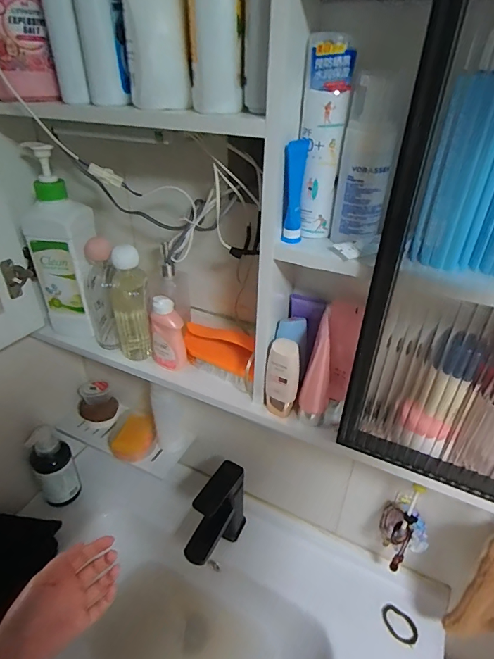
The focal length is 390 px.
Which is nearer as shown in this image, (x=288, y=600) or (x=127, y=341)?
(x=127, y=341)

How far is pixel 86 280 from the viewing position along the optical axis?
1.931 ft

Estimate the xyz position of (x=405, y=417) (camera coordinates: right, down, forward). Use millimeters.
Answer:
(205, 114, 507)

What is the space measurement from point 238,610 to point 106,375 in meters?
0.51

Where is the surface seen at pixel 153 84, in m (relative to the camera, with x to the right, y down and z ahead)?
(-0.094, -0.247, 0.396)

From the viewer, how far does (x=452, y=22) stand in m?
0.25

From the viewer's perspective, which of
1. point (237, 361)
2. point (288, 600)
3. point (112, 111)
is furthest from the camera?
point (288, 600)

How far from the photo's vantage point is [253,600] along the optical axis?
715 millimetres

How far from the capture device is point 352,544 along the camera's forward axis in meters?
0.73

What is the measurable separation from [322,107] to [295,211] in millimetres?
93

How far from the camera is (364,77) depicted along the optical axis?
335mm

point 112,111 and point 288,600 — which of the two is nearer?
point 112,111

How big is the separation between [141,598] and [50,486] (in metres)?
0.27

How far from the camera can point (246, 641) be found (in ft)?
2.25

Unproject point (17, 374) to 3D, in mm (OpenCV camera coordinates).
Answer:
(-419, 83, 716)

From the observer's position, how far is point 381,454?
1.471 ft

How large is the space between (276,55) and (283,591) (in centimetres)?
80.5

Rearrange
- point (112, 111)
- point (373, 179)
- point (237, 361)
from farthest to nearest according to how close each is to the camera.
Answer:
point (237, 361) → point (112, 111) → point (373, 179)

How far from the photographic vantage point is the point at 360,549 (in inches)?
28.41

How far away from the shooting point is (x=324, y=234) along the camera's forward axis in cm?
41.7

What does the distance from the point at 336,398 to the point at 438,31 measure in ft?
1.19

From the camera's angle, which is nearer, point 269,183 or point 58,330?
point 269,183

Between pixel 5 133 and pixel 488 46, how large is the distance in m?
0.57
